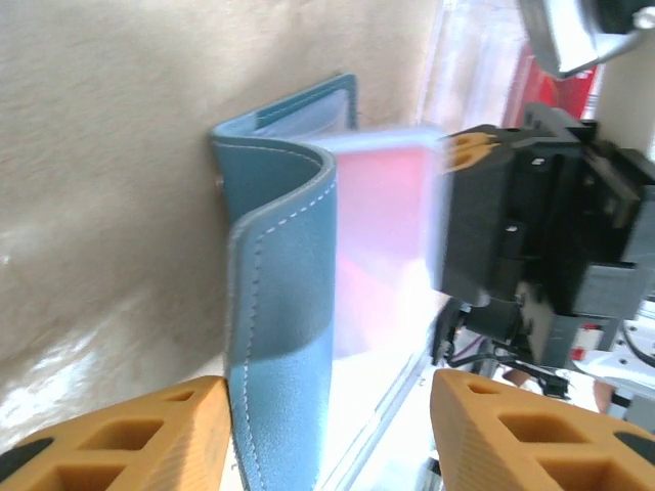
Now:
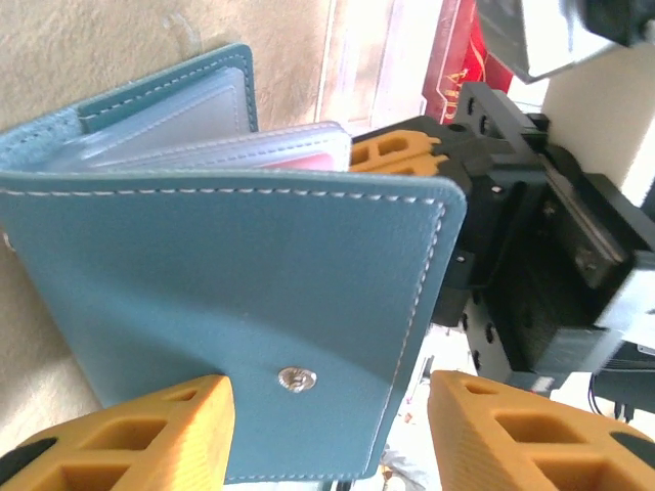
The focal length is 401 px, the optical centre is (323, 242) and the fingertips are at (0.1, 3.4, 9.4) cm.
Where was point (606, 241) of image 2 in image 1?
[628, 189]
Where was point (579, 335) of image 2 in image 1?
[610, 271]
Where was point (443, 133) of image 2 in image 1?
[501, 132]
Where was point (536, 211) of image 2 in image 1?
[578, 184]
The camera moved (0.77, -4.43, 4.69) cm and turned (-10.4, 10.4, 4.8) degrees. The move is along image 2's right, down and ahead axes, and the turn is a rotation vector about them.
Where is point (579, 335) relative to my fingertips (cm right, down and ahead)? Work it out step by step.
Same point in image 1: (610, 271)
Lens distortion: small
Corrected for the turn = (610, 271) rotated by (10.4, -10.4, -4.8) degrees = (512, 180)
Parallax in y = 180 − 335 = -155 px
Pixels from centre = 180 − 242 = -62 px
Depth = (focal length × move down − pixels from centre × move ahead) ÷ parallax = (401 × (-4.43) − (-62) × 4.69) ÷ (-155) = (-1776.43 − (-290.78)) ÷ (-155) = -1485.65 ÷ (-155) = 9.6 cm
Right of the camera = (x − centre x) × depth ÷ focal length = (579 − 323) × 9.6 ÷ 401 = 6.1 cm
Down from the camera = (y − centre y) × depth ÷ focal length = (335 − 242) × 9.6 ÷ 401 = 2.2 cm
From the fingertips = (right, down, depth) − fingertips = (6.1, 2.2, 9.6) − (0.1, 3.4, 9.4) = (6.0, -1.2, 0.2) cm
Between the fingers? no
